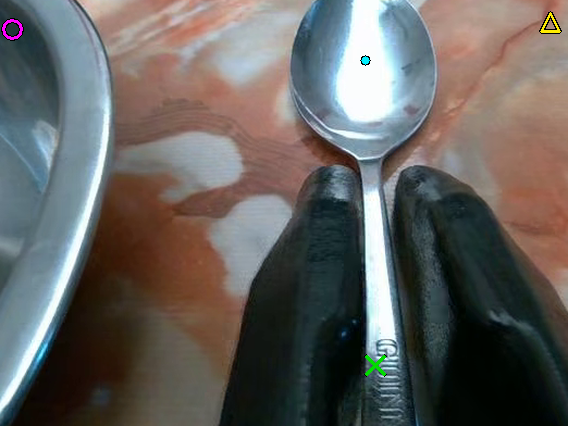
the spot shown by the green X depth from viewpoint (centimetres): 7.7
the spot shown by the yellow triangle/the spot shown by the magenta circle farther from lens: spot shown by the yellow triangle
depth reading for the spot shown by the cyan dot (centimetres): 12.6
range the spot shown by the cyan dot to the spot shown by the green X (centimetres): 8.7
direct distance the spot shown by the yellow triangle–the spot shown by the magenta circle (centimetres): 15.4
